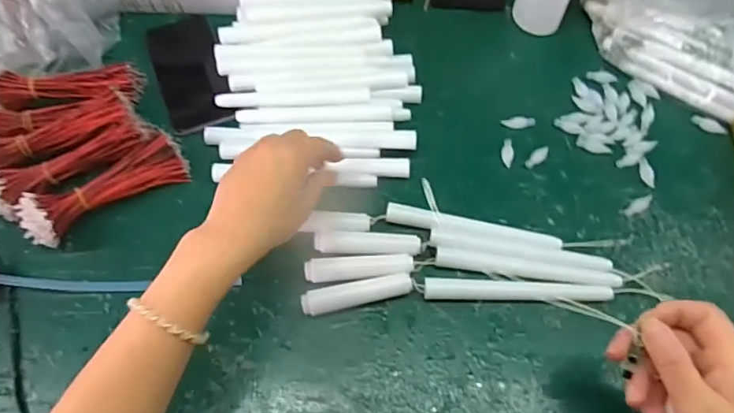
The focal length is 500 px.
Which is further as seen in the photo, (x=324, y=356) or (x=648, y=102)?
(x=648, y=102)

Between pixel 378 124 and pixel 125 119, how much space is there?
0.241 metres

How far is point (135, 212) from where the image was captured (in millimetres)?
467

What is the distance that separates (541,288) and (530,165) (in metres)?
0.124

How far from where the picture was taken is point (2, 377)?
39.1 cm

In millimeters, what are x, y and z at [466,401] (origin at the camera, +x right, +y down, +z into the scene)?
(75, 147, 380)

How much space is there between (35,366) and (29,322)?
0.124 feet

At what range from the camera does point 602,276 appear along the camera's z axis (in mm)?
420

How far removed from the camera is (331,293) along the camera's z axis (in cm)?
40.6

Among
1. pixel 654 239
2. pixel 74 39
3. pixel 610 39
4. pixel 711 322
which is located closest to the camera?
pixel 711 322

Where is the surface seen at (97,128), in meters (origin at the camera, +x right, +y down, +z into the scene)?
(-0.255, -0.074, 0.476)

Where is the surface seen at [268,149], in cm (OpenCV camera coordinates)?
(-7.3, -4.2, 37.2)

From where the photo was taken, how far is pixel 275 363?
0.394 meters

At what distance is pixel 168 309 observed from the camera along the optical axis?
30.9 cm

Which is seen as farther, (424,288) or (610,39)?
(610,39)

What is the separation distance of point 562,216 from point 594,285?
70 mm

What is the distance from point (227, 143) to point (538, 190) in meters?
0.298

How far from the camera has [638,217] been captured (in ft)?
1.498

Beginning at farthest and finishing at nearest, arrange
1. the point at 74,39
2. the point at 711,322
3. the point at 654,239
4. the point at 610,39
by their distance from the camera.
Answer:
1. the point at 610,39
2. the point at 74,39
3. the point at 654,239
4. the point at 711,322

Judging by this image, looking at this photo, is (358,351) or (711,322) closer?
(711,322)

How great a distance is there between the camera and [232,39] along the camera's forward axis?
51.8cm

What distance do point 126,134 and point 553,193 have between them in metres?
0.405

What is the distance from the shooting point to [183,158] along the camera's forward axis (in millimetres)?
485
